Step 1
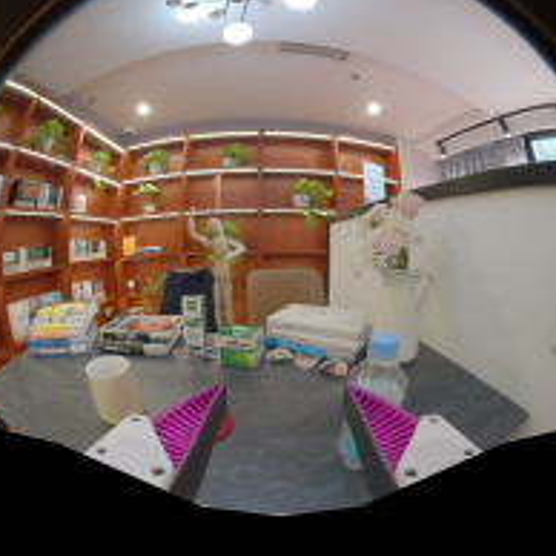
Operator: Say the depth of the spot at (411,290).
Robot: about 0.48 meters
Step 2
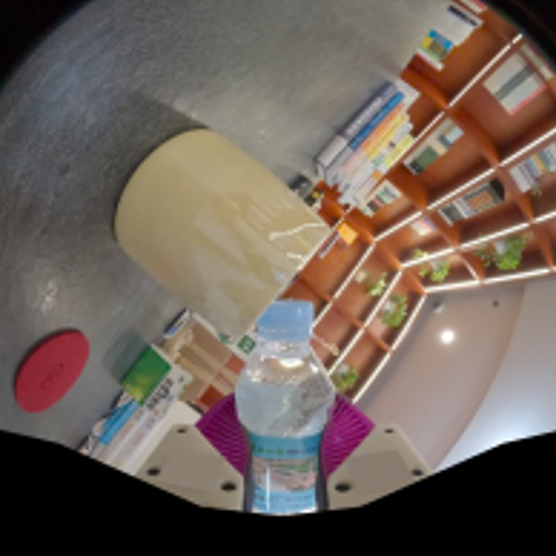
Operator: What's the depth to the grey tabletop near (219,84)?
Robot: about 0.09 meters
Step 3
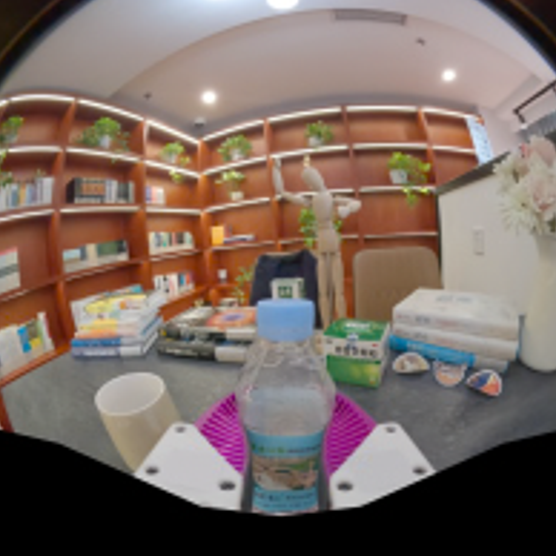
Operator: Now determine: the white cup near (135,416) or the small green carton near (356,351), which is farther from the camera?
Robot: the small green carton
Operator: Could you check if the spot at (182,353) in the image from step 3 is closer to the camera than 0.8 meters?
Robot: yep
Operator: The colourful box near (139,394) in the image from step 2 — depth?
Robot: about 0.28 meters
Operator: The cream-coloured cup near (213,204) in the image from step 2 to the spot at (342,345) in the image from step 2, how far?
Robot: about 2.50 meters
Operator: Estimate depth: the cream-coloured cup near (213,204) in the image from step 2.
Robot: about 0.09 meters
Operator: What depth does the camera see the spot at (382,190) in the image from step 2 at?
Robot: about 1.92 meters
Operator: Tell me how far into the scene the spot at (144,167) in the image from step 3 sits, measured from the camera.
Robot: about 1.70 meters
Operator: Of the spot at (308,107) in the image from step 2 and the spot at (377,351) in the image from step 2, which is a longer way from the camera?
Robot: the spot at (377,351) in the image from step 2
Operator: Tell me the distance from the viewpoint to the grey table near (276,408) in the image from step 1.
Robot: about 0.37 meters
